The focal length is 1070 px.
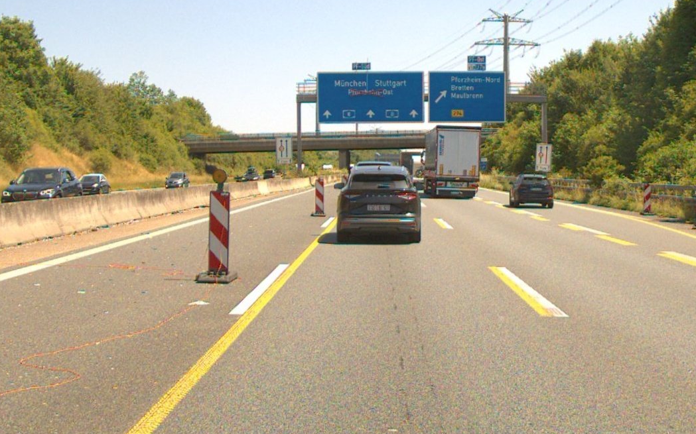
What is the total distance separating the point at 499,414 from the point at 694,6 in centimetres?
6128

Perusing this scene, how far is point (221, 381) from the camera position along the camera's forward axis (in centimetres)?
784

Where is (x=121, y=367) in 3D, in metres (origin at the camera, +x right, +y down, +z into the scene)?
(-1.75, 1.11, 8.46)

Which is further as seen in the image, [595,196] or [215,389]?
[595,196]

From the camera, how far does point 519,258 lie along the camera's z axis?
18897 mm

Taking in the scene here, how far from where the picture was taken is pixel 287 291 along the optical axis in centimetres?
1360

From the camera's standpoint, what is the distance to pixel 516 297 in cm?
1296

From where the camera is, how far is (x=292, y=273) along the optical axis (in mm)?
16042

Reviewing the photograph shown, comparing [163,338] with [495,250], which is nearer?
[163,338]

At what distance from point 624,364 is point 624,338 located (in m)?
1.37

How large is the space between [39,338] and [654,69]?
67.9 m

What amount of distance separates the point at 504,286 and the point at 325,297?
270 centimetres

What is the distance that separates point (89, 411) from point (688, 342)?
18.2 ft

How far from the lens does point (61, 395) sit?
7.33 metres

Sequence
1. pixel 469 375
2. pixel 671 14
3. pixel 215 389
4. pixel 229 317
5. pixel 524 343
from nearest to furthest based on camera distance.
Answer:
pixel 215 389 → pixel 469 375 → pixel 524 343 → pixel 229 317 → pixel 671 14

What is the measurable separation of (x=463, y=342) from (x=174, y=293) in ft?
16.2

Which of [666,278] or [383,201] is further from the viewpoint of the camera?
[383,201]

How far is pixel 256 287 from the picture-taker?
14.1 m

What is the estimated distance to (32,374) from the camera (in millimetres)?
7998

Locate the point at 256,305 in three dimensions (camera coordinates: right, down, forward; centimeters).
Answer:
(-102, 95, 1214)

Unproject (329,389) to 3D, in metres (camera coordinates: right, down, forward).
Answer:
(-0.12, 1.15, 7.59)

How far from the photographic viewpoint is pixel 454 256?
62.8 ft

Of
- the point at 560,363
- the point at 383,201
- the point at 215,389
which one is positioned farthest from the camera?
the point at 383,201
